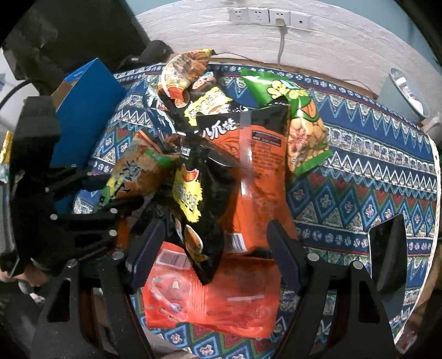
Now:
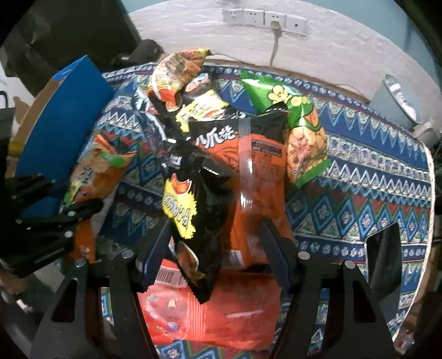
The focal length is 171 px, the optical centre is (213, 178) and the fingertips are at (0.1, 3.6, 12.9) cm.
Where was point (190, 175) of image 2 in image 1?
[197, 165]
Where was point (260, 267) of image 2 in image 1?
[262, 253]
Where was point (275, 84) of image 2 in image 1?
[274, 79]
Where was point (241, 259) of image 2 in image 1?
[243, 243]
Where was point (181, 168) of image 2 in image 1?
[190, 159]
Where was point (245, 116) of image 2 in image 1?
[247, 110]
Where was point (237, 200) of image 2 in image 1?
[239, 186]
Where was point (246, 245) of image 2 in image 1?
[248, 230]
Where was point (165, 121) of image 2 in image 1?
[174, 117]
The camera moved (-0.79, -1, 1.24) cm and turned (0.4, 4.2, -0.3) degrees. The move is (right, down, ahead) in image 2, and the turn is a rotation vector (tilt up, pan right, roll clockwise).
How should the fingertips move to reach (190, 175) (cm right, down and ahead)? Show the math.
In image 1: (197, 165)
Lens distortion: small
Corrected for the turn = (197, 165) rotated by (-0.4, -4.2, 0.3) degrees = (184, 166)
Disparity in y = 166 − 175 = -9 px, too small to triangulate
Depth ≈ 11.2 cm
Right of the camera = (x − centre x) × depth ÷ focal length = (190 − 213) × 11.2 ÷ 171 = -1.5 cm
Down from the camera = (y − centre y) × depth ÷ focal length = (175 − 178) × 11.2 ÷ 171 = -0.2 cm
From the fingertips = (right, down, depth) − fingertips = (-1.5, -0.2, 11.2) − (0.1, 3.6, 12.9) = (-1.6, -3.8, -1.7) cm
Between the fingers? no
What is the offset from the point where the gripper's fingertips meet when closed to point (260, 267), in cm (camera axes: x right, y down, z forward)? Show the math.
In image 1: (262, 253)
Lens distortion: too large to triangulate
Depth ≈ 12.9 cm
Right of the camera ≈ 4.1 cm
Down from the camera ≈ 7.7 cm
From the fingertips = (right, down, depth) − fingertips = (4.1, 7.7, 12.9) − (0.1, 3.6, 12.9) = (4.0, 4.1, 0.0) cm
Between the fingers? no
